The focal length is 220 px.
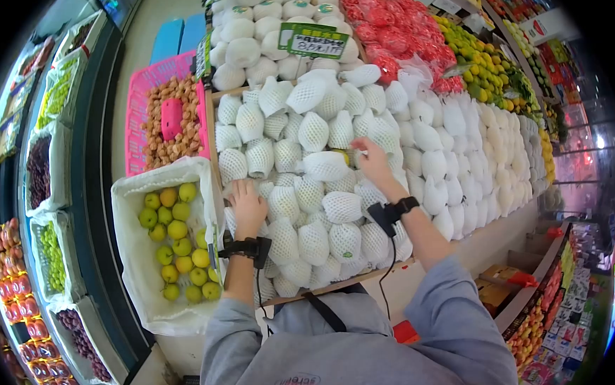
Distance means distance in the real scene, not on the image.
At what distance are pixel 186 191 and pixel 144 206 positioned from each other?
0.167 meters

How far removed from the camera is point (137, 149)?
0.538 meters

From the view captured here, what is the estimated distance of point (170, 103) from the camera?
0.557 meters

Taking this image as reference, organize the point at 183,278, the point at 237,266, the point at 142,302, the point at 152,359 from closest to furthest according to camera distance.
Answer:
the point at 237,266 → the point at 142,302 → the point at 183,278 → the point at 152,359

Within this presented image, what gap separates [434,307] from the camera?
0.866 ft

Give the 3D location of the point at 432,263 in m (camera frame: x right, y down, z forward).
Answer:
(0.231, 0.125, 0.335)

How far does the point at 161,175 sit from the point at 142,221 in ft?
0.645

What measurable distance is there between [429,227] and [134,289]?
0.727m

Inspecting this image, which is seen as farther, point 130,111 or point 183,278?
point 183,278

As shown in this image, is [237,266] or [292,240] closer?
[237,266]

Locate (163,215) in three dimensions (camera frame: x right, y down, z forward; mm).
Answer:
(-460, 63, 580)

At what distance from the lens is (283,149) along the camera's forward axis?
0.570 meters

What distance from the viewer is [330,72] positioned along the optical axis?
52.1cm

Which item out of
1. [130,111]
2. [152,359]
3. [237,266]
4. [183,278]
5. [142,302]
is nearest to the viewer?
[237,266]

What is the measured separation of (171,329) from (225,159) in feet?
1.605

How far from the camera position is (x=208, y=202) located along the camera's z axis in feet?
1.572

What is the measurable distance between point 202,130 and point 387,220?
51.5 cm

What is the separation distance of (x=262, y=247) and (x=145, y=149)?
0.525 metres

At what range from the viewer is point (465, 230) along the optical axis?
66.4 cm

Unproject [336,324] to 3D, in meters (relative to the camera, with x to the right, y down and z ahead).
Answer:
(0.060, 0.260, 0.370)

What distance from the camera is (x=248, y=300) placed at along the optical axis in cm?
35.2

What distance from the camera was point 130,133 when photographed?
481 mm
